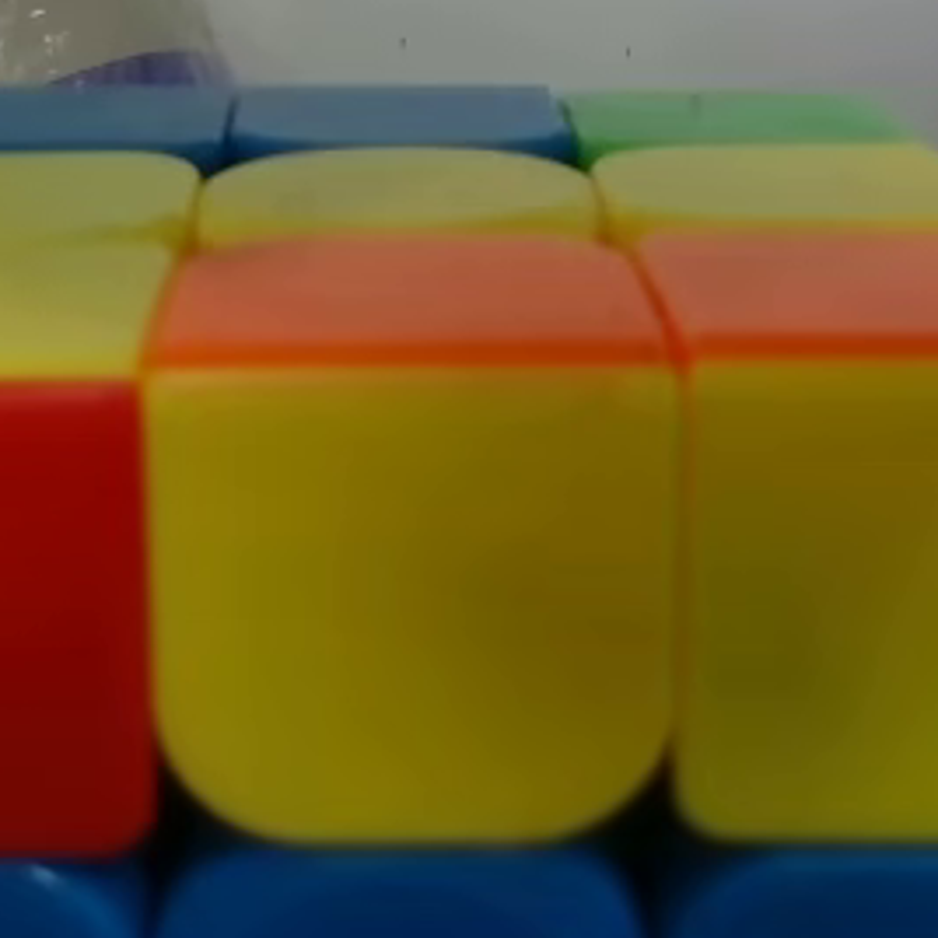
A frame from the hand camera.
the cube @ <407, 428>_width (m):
0.02
